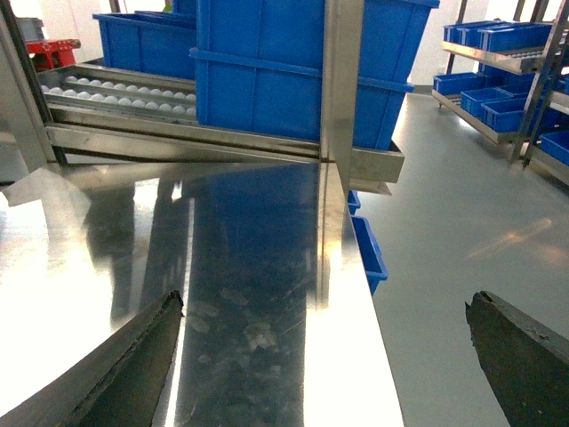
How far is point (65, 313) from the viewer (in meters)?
0.38

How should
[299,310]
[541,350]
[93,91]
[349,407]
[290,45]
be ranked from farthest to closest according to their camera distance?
[93,91], [290,45], [299,310], [349,407], [541,350]

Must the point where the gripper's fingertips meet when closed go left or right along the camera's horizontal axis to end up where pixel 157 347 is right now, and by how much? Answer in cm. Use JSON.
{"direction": "left", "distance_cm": 4.3}

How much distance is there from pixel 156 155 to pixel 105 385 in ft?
2.48

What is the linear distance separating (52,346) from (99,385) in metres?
0.35

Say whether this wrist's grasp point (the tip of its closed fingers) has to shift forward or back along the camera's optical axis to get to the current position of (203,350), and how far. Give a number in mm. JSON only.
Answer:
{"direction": "forward", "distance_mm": 237}

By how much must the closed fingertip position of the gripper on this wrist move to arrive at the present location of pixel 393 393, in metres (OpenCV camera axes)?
(0.078, 0.123, 0.197)

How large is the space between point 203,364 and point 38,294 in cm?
22.8

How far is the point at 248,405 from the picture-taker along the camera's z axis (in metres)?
0.29

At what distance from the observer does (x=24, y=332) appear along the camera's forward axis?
35.8 cm

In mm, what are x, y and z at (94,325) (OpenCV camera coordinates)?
(-203, 108, 366)

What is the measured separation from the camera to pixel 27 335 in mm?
354

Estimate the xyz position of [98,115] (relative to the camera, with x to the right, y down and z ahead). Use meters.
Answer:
(-0.414, -0.228, 0.758)

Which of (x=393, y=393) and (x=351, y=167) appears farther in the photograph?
(x=351, y=167)

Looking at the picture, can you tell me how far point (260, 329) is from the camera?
36.0 centimetres

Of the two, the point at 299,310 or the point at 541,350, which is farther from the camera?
the point at 299,310

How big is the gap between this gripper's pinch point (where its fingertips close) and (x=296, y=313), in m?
0.29

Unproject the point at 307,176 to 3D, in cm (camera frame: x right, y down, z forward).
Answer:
(3.2, -8.8, 69.7)

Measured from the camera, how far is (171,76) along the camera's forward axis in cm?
119.7

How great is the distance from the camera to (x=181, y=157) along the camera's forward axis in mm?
766

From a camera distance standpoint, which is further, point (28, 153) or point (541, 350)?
point (28, 153)

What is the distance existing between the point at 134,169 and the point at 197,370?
0.53 m

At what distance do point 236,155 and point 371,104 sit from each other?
1.029 feet

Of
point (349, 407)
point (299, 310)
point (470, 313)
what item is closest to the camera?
point (470, 313)

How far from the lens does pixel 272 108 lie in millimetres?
793

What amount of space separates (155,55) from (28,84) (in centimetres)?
56.0

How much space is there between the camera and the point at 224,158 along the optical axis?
76.7 cm
